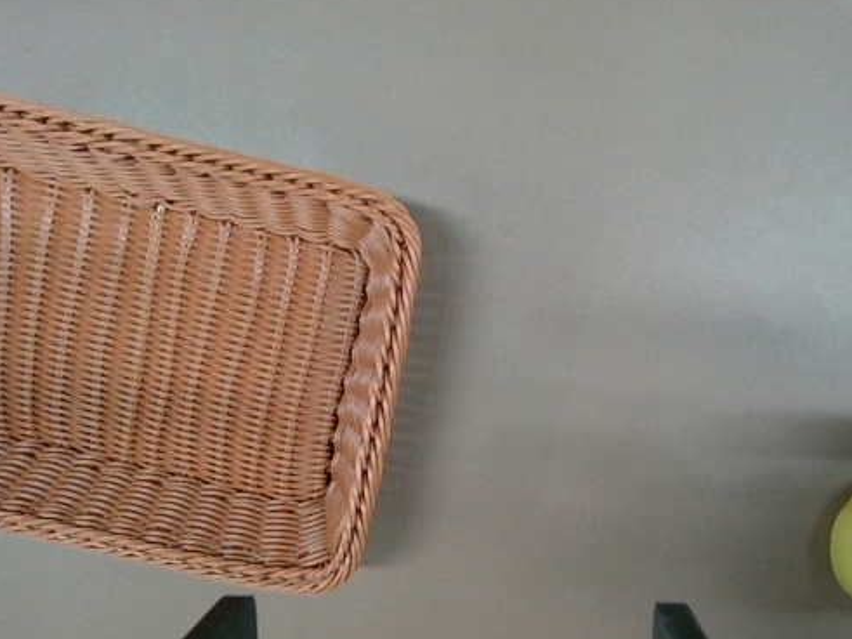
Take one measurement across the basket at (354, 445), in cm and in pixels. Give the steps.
Physical size ≈ 24.8 cm
Edge pixels: (100, 552), (189, 143)
Size in the image = √((189 − 100)² + (552 − 143)²) = 419 px
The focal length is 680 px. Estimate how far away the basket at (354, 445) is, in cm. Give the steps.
Depth = focal length × physical size ÷ size in the image = 680 × 24.8 ÷ 419 = 40.2 cm
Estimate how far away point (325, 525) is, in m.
0.44
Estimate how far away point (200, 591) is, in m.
0.47
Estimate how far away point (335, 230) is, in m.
0.41
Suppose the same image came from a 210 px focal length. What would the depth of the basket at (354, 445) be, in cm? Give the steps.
Depth = focal length × physical size ÷ size in the image = 210 × 24.8 ÷ 419 = 12.4 cm
